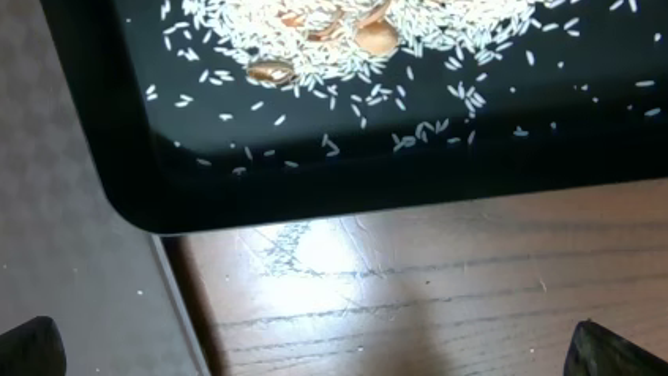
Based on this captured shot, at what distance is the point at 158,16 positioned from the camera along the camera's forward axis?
222 millimetres

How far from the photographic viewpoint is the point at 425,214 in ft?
0.842

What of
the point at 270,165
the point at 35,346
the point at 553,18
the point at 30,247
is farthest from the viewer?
the point at 30,247

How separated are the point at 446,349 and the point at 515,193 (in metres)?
0.120

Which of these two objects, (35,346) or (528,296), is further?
(528,296)

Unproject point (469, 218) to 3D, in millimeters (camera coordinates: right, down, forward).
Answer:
(67, 15, 257)

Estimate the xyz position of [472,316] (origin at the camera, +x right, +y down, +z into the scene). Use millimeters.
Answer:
(74, 69, 280)

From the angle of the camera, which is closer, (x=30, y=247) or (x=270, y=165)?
(x=270, y=165)

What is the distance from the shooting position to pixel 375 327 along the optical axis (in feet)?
0.936

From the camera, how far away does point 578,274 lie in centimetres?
26.6

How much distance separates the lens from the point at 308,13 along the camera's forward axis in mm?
216

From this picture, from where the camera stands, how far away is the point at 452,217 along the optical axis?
257 millimetres

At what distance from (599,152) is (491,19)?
0.073 m

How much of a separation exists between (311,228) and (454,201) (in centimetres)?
8.0

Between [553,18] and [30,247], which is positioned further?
[30,247]

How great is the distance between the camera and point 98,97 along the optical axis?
213 mm

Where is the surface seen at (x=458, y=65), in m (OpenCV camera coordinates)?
(0.054, -0.053, 0.224)

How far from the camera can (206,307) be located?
0.286 meters

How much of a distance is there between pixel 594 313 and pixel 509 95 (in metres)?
0.130

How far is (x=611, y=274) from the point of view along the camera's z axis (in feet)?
0.871

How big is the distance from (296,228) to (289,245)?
11 mm

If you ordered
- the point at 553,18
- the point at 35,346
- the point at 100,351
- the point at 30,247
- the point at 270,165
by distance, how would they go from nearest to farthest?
the point at 35,346 → the point at 553,18 → the point at 270,165 → the point at 30,247 → the point at 100,351
